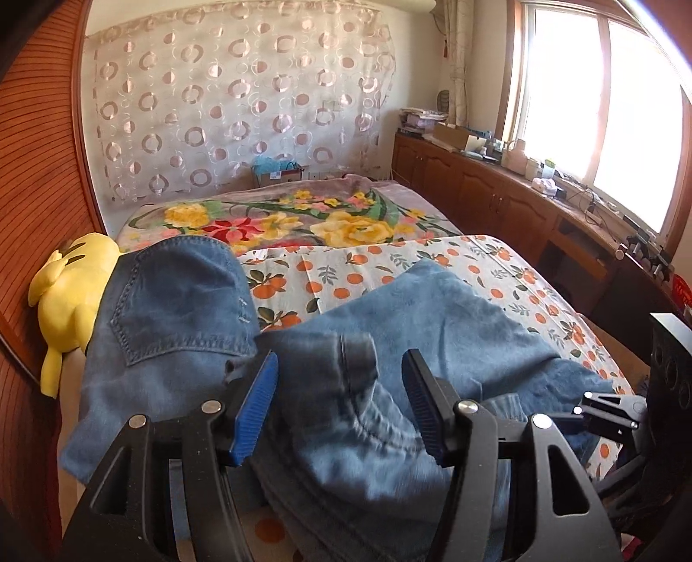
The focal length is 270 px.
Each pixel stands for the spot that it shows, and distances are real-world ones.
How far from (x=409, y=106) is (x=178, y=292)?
89.82 inches

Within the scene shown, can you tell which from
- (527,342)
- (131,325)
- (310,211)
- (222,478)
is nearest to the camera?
(222,478)

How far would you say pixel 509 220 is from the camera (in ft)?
4.006

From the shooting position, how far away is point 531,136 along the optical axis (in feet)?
4.069

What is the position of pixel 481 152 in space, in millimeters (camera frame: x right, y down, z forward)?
(941, -917, 1420)

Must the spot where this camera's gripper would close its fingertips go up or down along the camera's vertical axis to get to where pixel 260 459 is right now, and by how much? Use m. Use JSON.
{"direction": "down", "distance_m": 0.059}

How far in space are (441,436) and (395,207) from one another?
1193mm

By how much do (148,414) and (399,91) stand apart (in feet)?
7.672

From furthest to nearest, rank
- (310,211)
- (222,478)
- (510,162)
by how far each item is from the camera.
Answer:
(510,162) > (310,211) > (222,478)

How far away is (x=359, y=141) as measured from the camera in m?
1.824

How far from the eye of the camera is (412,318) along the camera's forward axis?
22.2 cm

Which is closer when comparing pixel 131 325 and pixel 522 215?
pixel 131 325

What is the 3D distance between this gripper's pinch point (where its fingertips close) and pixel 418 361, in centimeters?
4.4

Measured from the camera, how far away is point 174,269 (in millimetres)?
224

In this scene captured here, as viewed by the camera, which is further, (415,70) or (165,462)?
(415,70)

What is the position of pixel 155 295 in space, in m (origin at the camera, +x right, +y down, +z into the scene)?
(-0.174, 0.004, 0.209)

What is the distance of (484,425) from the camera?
62 millimetres

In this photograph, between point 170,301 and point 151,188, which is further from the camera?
point 151,188

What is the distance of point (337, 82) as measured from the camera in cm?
147.5

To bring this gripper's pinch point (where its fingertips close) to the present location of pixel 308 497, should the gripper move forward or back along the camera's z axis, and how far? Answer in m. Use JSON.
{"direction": "back", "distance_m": 0.019}

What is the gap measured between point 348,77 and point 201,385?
81.44 inches

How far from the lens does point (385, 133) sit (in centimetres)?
187.0

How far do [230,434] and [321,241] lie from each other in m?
0.844

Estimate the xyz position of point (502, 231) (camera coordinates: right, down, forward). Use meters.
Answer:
(0.924, -0.332, 1.288)

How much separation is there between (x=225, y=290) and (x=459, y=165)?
1691 millimetres

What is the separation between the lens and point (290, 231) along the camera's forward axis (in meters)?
0.918

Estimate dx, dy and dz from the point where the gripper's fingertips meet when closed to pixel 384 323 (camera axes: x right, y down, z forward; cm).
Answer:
(3.6, -0.8, 8.0)
